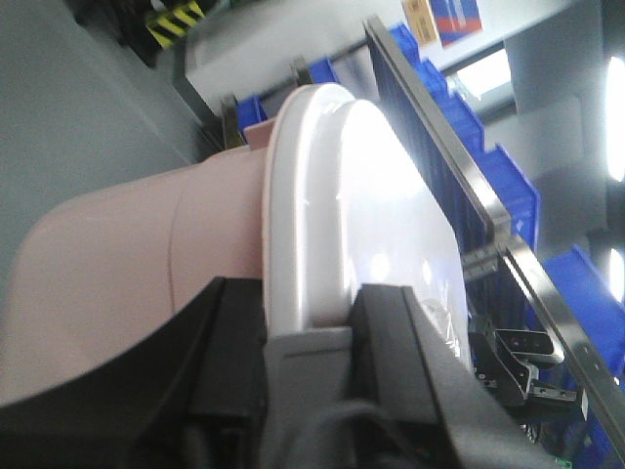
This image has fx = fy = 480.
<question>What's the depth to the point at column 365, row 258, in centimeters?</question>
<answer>13.1 centimeters or so.</answer>
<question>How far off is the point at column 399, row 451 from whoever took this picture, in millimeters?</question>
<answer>Its depth is about 73 millimeters.</answer>
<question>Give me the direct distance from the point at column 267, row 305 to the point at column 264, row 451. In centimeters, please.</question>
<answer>Straight line: 2.9 centimeters.</answer>
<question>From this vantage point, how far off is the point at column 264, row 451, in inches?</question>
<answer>It's 3.3 inches away.</answer>
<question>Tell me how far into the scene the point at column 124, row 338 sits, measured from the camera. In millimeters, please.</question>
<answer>I'd say 143 millimeters.</answer>
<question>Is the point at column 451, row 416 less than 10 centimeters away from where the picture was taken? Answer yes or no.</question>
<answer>yes</answer>
